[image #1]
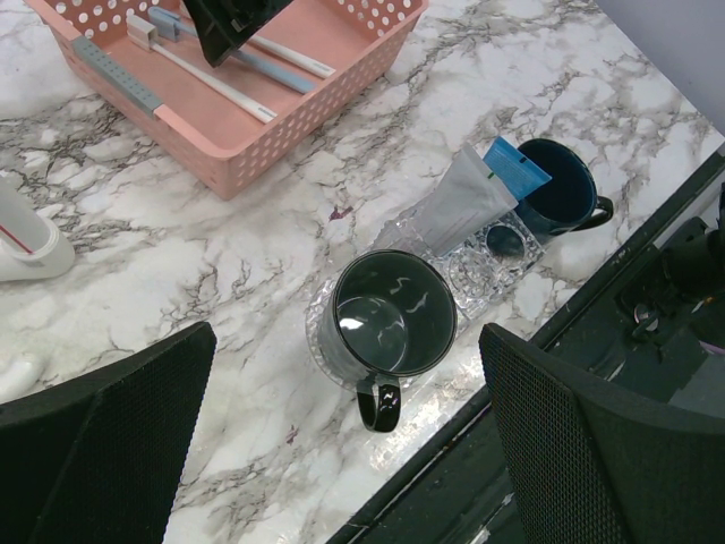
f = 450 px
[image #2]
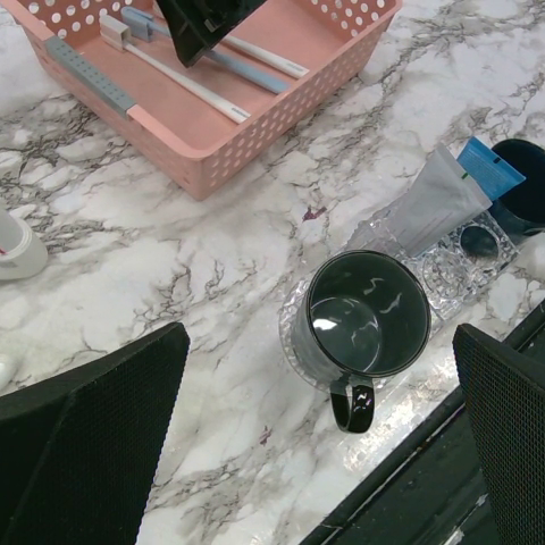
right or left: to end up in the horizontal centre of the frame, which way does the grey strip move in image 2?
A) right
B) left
A
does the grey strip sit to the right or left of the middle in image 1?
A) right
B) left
B
